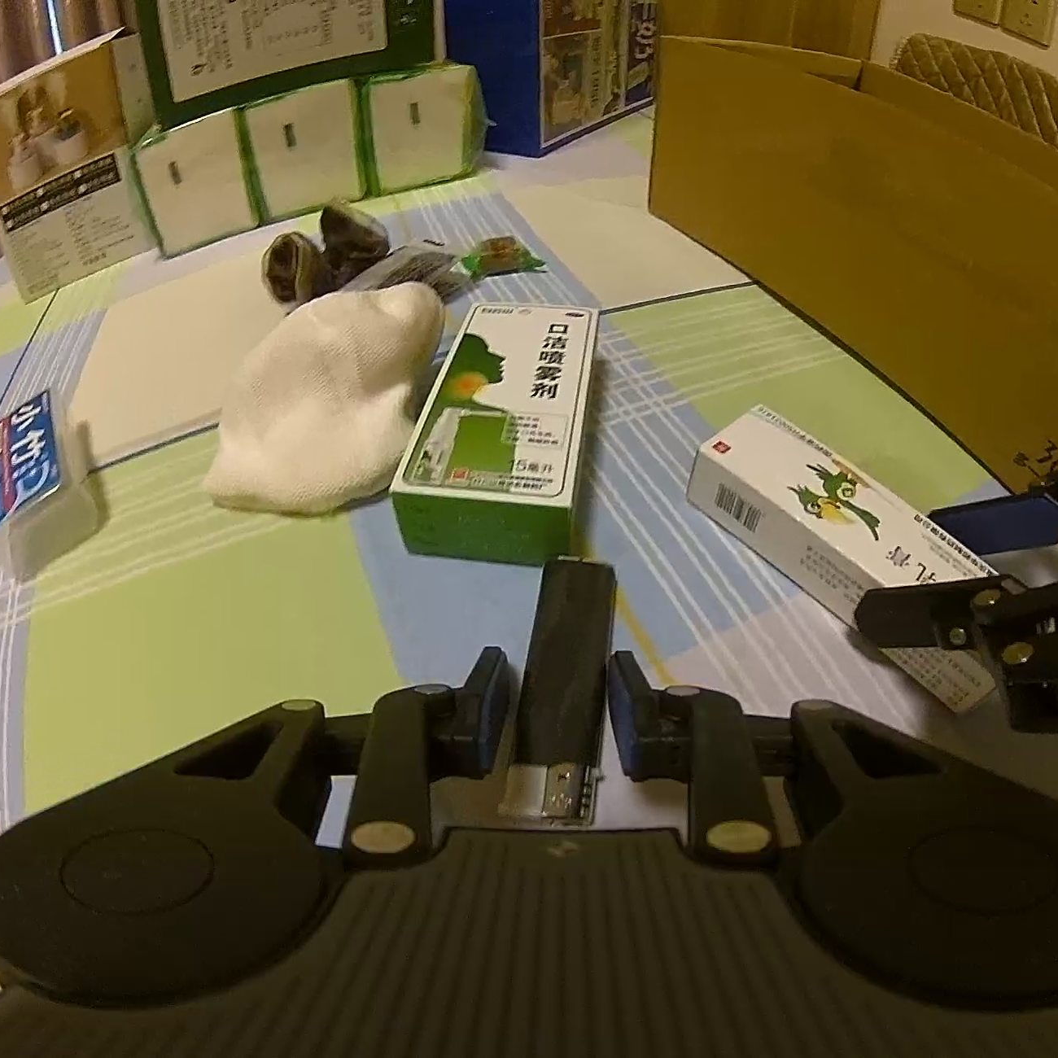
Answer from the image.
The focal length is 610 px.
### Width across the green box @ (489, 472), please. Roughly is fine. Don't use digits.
Two inches.

